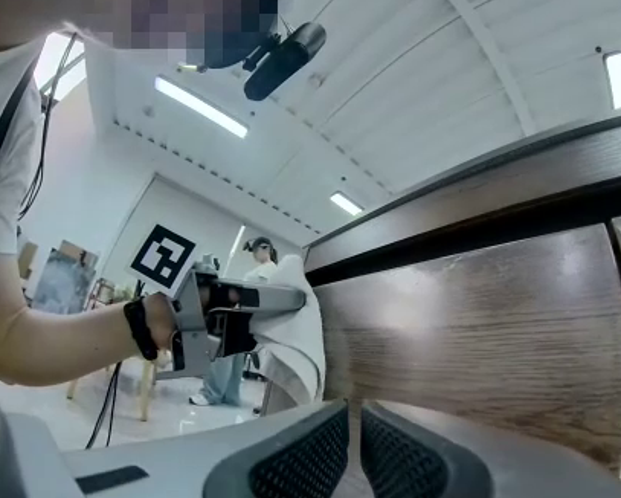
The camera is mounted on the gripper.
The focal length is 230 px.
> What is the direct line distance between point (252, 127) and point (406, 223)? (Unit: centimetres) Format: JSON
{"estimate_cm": 317.4}
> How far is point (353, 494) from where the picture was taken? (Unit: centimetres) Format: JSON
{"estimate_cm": 12.6}
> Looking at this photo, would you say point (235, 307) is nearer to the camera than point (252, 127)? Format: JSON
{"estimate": true}
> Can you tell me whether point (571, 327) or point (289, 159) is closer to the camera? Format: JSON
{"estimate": "point (571, 327)"}
